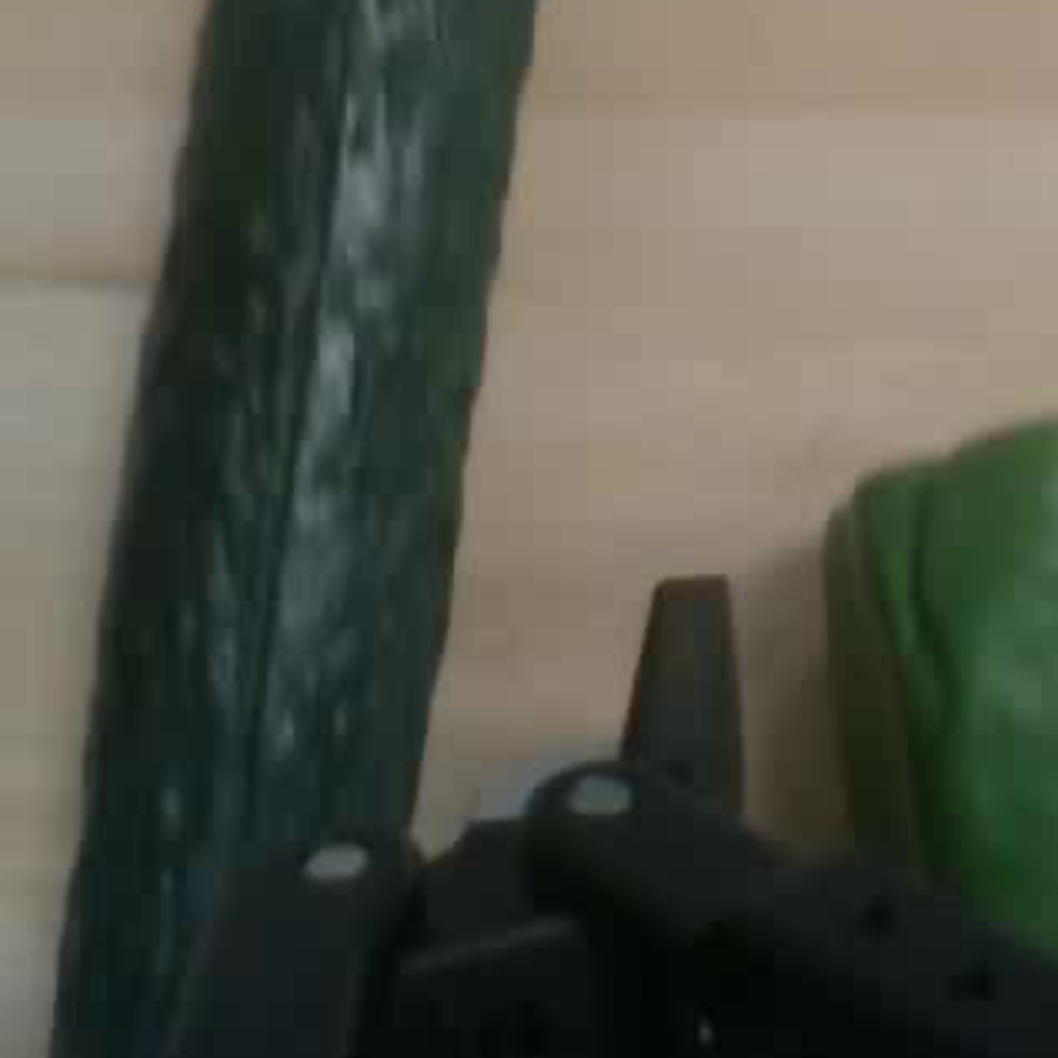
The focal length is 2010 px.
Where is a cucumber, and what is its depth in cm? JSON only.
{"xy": [278, 582], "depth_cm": 21.9}
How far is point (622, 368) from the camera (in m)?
0.279
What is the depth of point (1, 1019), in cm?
25.6
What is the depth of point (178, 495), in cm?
22.3
